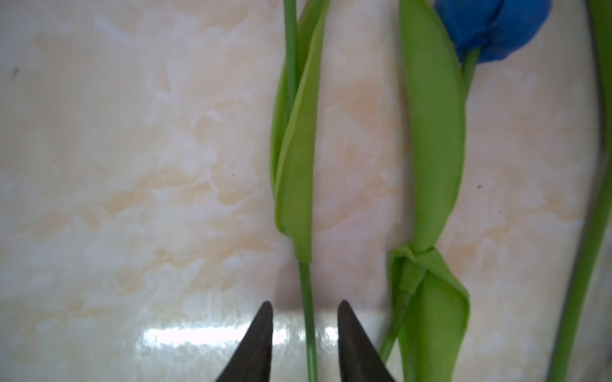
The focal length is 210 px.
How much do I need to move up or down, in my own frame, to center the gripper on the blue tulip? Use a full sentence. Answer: In the wrist camera image, the vertical offset of the blue tulip from the gripper's pointing line is 10.2 cm up.
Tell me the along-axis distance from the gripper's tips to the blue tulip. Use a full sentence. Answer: Counting only the direction the gripper points, the blue tulip is ahead of the jaw tips by 2.4 cm.
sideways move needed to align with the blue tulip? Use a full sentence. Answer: The lateral shift required before the jaws line up with the blue tulip is 6.6 cm to the right.
